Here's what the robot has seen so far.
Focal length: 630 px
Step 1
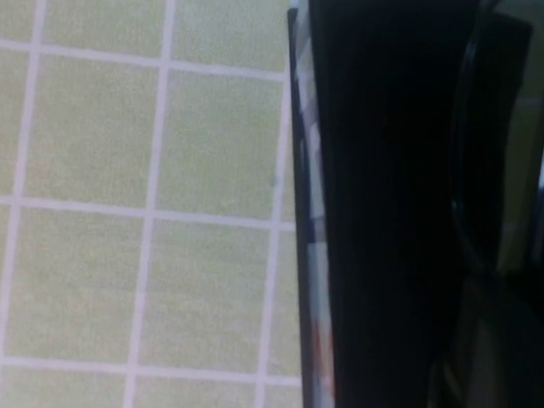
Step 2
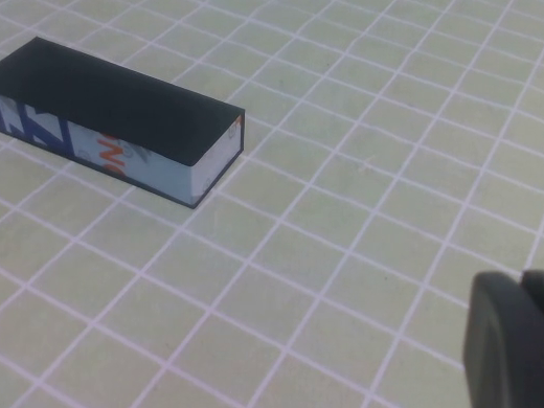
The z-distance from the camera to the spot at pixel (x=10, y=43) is five hundred fifty-three millimetres.
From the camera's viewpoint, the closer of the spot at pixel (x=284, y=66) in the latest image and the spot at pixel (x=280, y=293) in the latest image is the spot at pixel (x=280, y=293) in the latest image.
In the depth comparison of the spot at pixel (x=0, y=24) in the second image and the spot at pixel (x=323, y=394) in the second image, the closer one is the spot at pixel (x=323, y=394) in the second image.
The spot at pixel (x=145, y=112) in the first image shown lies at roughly two hundred millimetres from the camera.
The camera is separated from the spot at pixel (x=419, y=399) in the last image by three hundred twenty-two millimetres.
